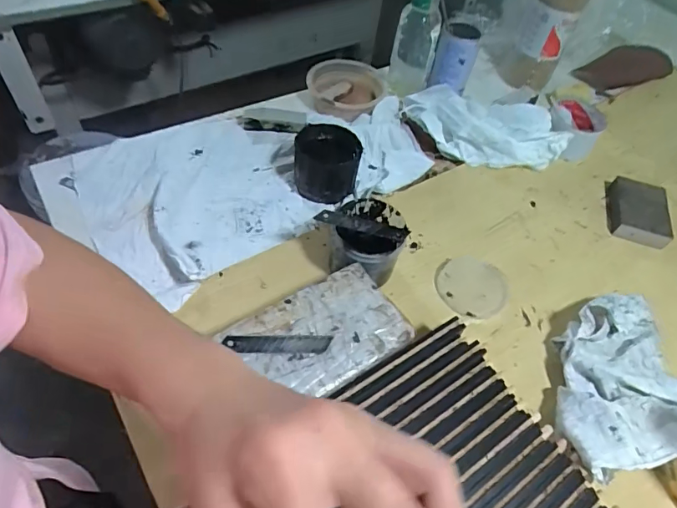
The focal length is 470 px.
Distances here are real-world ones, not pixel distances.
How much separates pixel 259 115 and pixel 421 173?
0.838ft

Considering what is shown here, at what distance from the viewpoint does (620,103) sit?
33.56 inches

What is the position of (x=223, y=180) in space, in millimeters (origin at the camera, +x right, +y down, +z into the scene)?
(-154, -98, 630)

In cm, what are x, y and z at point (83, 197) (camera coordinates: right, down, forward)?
(-32.7, -7.3, 60.2)

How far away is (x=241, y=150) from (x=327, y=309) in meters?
0.327

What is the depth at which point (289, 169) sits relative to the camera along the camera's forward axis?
668 mm

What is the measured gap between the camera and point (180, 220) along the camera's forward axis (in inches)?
23.13

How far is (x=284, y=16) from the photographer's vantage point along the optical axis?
4.265 feet

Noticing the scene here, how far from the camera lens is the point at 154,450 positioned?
1.407 ft

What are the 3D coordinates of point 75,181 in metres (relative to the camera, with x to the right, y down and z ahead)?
(-0.339, -0.093, 0.605)

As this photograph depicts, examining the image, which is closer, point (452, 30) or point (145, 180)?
point (145, 180)

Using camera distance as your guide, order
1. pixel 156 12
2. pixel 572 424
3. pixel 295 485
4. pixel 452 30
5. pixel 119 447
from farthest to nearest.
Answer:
1. pixel 119 447
2. pixel 156 12
3. pixel 452 30
4. pixel 572 424
5. pixel 295 485

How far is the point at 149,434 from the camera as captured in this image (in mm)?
428

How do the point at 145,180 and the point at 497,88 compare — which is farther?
the point at 497,88

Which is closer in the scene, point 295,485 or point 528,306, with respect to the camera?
point 295,485

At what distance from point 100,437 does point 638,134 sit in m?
1.220

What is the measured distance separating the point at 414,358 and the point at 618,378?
0.692 ft

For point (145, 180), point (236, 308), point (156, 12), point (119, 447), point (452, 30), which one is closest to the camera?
point (236, 308)

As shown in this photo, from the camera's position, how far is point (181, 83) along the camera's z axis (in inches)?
56.03

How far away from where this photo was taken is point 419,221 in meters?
0.613

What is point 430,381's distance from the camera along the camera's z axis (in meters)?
0.431

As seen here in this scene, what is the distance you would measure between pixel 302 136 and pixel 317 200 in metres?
0.085

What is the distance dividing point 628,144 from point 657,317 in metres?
0.343
